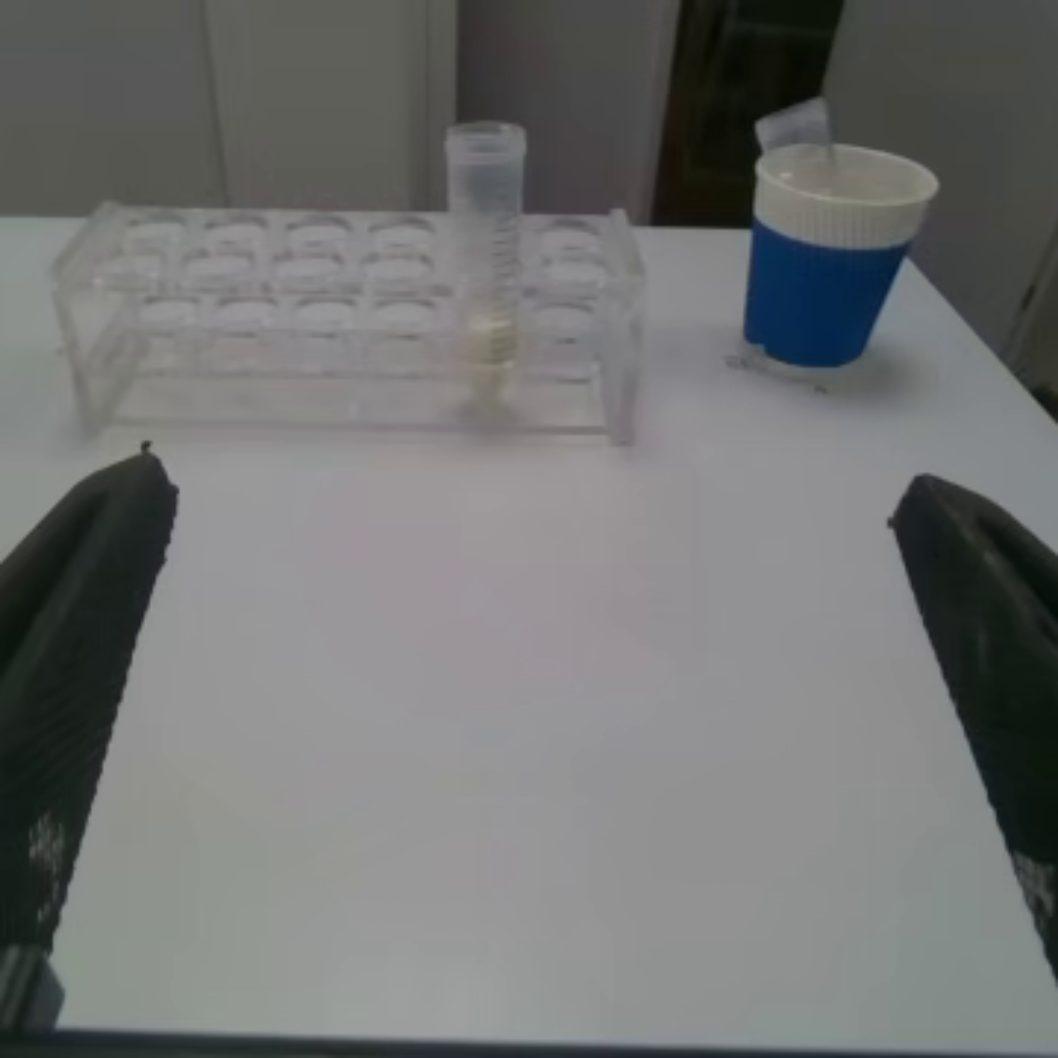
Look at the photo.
width across the cup @ (844, 195) - 63 mm
max dimension of the cup @ (844, 195) - 98 mm
